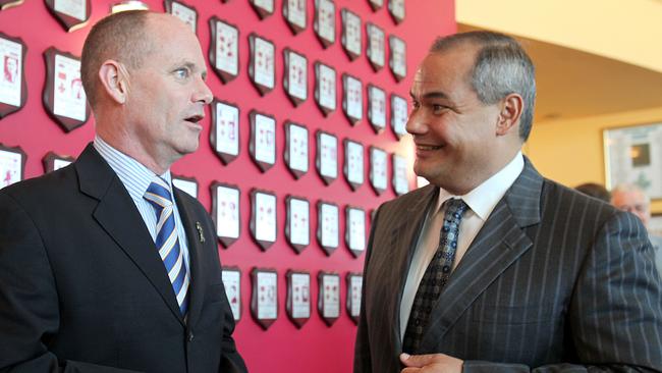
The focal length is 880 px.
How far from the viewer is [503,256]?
1904 mm

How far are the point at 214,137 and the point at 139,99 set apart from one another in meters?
1.27

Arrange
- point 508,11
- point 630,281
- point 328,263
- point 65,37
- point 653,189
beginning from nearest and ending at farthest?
1. point 630,281
2. point 65,37
3. point 328,263
4. point 508,11
5. point 653,189

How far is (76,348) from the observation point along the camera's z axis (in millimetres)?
1763

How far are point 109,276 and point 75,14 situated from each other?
1281mm

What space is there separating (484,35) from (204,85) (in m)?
0.67

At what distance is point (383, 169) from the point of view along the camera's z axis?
4.37 metres

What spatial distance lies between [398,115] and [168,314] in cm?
285

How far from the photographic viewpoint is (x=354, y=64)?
14.0 ft

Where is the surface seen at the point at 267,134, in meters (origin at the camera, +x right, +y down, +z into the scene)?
(-0.26, -0.21, 3.58)

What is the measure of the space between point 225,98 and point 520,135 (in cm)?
160

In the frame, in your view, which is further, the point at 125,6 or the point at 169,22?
the point at 125,6

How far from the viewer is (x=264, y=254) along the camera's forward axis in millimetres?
3549

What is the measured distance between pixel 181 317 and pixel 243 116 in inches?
67.2

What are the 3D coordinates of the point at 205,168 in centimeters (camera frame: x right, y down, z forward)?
(-47, -7, 329)

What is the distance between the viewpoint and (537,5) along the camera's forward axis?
6.10 meters

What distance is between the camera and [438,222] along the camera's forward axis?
212 centimetres

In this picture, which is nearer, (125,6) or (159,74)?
(159,74)

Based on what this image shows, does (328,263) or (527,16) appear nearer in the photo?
(328,263)

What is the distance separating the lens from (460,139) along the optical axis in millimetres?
1992

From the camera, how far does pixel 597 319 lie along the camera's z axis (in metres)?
1.76

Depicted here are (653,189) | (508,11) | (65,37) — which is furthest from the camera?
(653,189)

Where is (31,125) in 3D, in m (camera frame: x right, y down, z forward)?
(-0.89, -0.18, 2.62)
